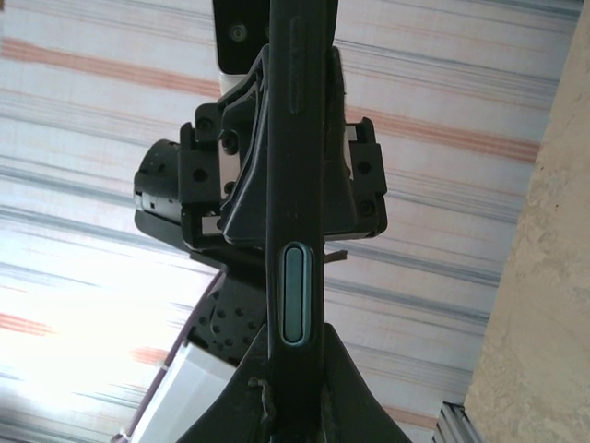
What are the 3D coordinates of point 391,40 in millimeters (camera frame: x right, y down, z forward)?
(163, -296, 598)

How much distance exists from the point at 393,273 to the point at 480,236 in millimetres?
164

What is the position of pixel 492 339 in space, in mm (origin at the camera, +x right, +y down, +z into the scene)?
(311, 186, 560)

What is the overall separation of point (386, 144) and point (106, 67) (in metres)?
0.515

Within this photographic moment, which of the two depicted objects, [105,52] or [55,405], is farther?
[55,405]

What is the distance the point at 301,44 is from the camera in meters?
0.073

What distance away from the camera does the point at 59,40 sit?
644 mm

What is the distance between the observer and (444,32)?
0.589m

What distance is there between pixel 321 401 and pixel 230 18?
0.571 ft

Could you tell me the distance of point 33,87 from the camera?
2.161ft

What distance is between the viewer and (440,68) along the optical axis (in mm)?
599

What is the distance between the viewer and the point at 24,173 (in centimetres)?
68.2

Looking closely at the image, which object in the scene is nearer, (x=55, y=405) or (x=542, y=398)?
(x=542, y=398)

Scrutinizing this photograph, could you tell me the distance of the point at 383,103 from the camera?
615 millimetres

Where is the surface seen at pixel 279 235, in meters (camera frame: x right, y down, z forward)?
(-0.003, 0.003, 0.072)

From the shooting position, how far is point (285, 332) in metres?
0.072

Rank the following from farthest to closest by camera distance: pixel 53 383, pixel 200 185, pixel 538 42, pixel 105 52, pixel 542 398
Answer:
1. pixel 53 383
2. pixel 105 52
3. pixel 538 42
4. pixel 542 398
5. pixel 200 185

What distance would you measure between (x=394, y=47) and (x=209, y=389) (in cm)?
57.6

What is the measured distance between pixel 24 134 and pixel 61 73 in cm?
13.5

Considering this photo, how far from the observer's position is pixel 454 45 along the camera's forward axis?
591mm

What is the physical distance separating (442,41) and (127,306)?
0.742 meters

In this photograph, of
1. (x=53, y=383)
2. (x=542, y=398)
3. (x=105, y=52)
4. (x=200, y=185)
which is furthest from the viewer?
(x=53, y=383)

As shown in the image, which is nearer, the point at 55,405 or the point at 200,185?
the point at 200,185
